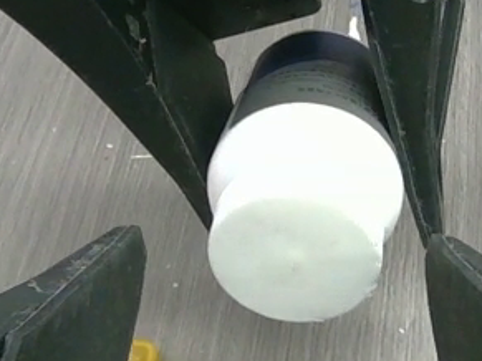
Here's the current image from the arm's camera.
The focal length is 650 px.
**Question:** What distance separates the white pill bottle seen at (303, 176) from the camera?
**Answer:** Depth: 13.9 centimetres.

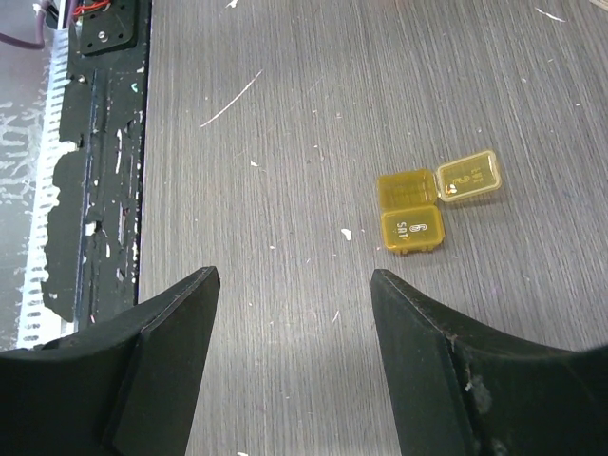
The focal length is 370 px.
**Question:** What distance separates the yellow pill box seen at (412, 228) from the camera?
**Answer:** Depth: 26.1 centimetres.

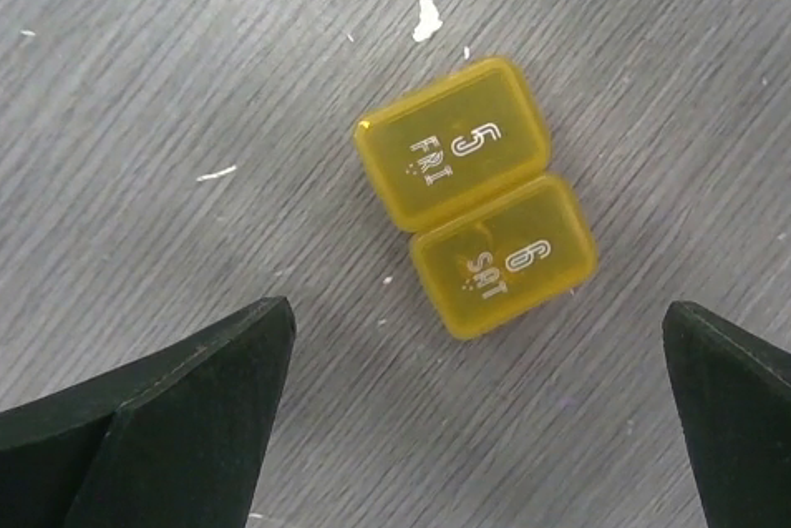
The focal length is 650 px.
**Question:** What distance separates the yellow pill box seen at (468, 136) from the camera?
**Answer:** Depth: 14.7 centimetres.

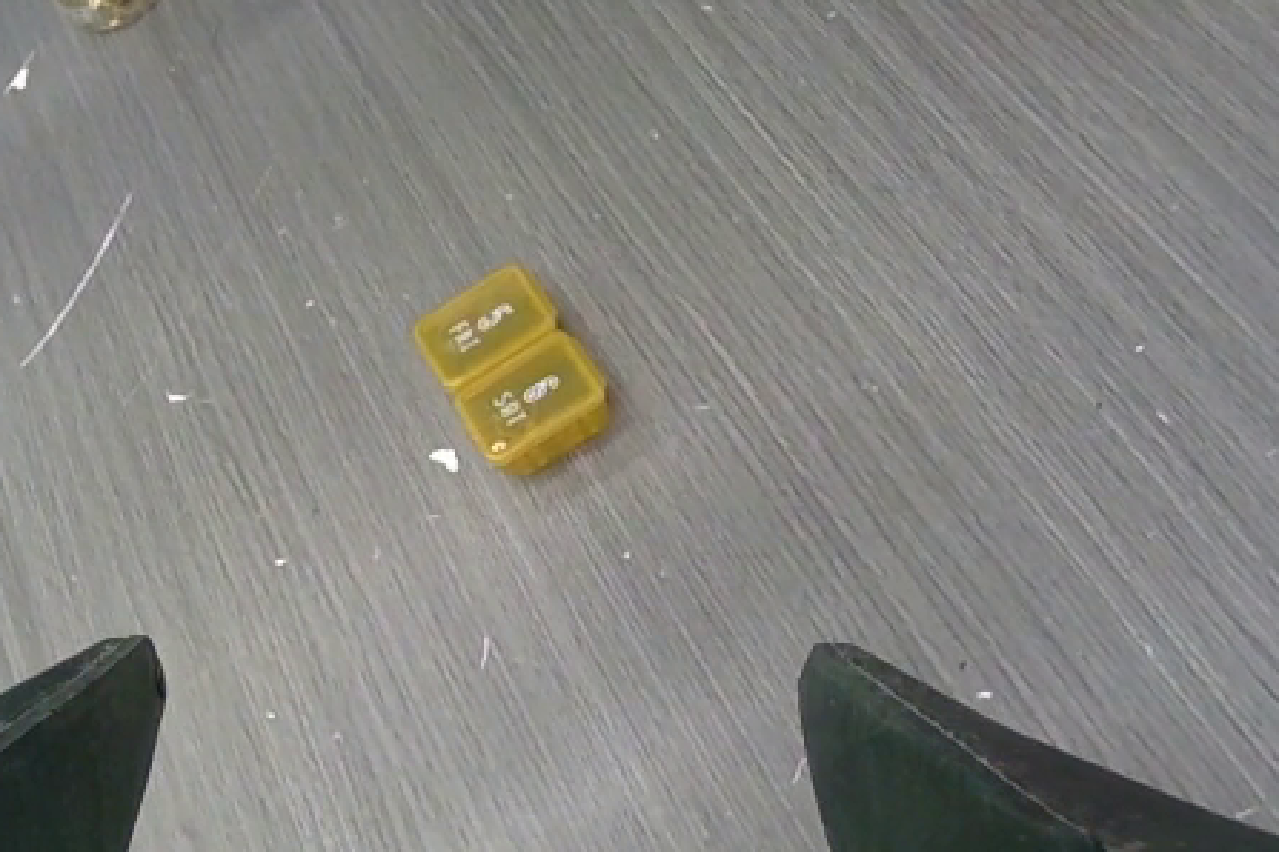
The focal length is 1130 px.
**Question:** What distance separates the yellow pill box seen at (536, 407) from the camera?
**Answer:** Depth: 32.7 centimetres.

